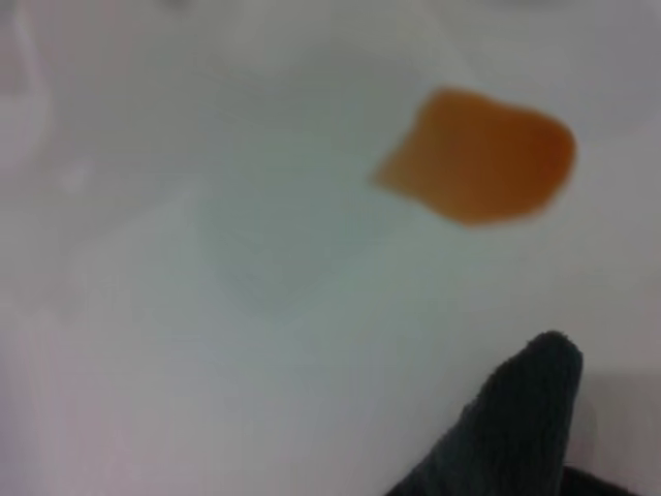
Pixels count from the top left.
Query: What's the depth to the spot at (195, 228)?
[A] 238 millimeters
[B] 119 millimeters
Result: [A]
Query: The spot at (591, 290): more than 200 millimeters from the lens or not?
[A] Yes
[B] No
Result: [A]
Query: How far does the spot at (618, 26) lie from the point of view of this shot?
[A] 69 millimeters
[B] 269 millimeters
[C] 35 millimeters
[D] 136 millimeters
Result: [B]
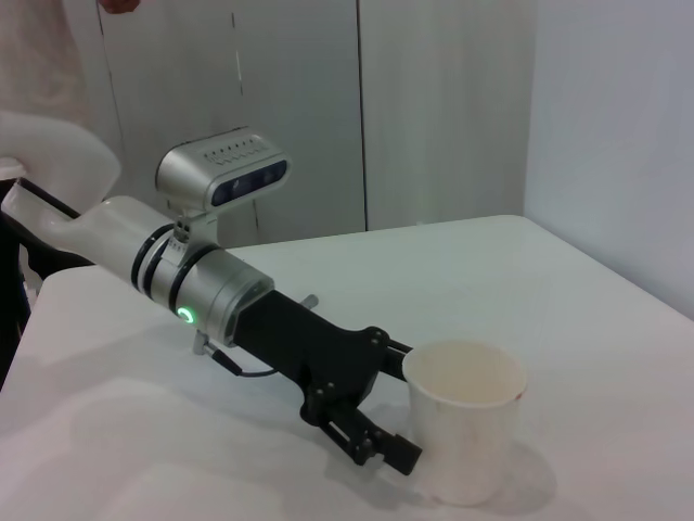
Query: What's the depth to the white paper cup at pixel (466, 418)?
[A] 421 millimeters
[B] 4339 millimeters
[C] 1994 millimeters
[D] 916 millimeters
Result: [A]
Query: The spot at (523, 282): more than 1400 millimeters from the lens or not?
[A] No
[B] Yes
Result: [A]
Query: How far does the spot at (228, 370) lie from the point of view of this shot?
[A] 289 millimeters
[B] 620 millimeters
Result: [B]
